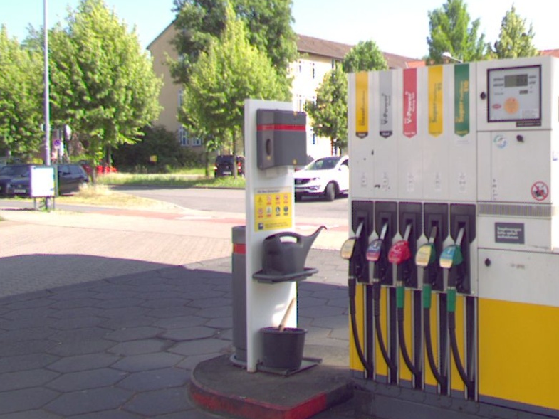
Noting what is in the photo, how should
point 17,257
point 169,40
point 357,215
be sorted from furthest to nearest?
point 169,40
point 17,257
point 357,215

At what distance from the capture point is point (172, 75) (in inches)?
2493

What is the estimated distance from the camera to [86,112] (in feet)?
98.6

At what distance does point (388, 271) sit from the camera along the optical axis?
937 cm

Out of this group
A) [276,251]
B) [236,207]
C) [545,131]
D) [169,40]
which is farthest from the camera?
[169,40]

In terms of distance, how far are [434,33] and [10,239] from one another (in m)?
45.4

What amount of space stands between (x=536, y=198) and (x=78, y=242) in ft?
39.4

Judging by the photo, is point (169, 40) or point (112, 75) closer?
point (112, 75)

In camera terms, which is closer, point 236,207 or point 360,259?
point 360,259

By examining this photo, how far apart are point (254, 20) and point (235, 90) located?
27.8 metres

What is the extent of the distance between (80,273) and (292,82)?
59.9 meters

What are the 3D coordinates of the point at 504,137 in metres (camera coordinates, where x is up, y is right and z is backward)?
(0.34, 1.10, -3.36)

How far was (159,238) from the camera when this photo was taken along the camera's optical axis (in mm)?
14107

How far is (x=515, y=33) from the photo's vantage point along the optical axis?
3392cm

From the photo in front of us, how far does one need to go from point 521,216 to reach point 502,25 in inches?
1311

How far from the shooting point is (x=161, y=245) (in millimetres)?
13001

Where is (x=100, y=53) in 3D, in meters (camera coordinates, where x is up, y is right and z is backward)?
(6.05, -6.92, -29.32)

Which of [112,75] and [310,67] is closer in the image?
[112,75]

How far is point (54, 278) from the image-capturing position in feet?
32.7

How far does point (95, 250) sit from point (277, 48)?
54936 mm

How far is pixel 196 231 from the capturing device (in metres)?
16.2

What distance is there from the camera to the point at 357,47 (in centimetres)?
6786

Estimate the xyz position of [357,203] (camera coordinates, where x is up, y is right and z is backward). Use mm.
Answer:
(32, 446, -3992)
